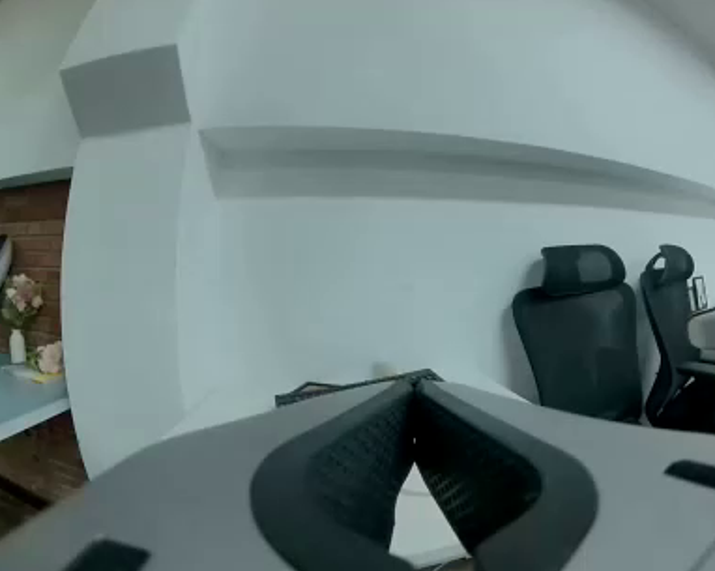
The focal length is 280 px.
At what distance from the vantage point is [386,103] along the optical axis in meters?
0.72

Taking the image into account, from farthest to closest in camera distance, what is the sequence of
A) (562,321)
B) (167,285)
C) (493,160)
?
(493,160), (562,321), (167,285)

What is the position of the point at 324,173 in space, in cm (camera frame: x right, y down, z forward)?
(-11.5, -36.3, 88.7)

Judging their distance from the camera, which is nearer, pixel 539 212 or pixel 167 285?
pixel 167 285

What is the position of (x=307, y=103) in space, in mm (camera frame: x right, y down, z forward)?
(-160, -509, 718)

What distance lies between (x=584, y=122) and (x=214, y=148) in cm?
134.1

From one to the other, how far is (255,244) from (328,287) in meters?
0.27

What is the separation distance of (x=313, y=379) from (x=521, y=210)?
36.66 inches

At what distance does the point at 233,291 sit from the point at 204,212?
253 millimetres

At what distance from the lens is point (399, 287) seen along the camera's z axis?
2.945ft

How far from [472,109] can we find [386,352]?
0.83 metres

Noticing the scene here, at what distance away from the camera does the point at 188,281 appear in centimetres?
74.5

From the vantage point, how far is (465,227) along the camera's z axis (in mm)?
900

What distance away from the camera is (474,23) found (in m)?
0.71

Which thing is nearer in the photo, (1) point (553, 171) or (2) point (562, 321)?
(2) point (562, 321)

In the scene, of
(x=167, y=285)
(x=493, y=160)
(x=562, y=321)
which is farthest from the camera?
(x=493, y=160)

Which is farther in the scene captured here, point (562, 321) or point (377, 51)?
point (562, 321)

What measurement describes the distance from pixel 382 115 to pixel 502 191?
52.0cm

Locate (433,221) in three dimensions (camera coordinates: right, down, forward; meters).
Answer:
(0.249, -0.211, 0.897)

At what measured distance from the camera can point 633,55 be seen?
74.4 centimetres

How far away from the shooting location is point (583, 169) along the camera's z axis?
86.8 centimetres

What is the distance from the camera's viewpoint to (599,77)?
0.74 m

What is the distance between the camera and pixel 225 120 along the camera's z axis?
715 mm
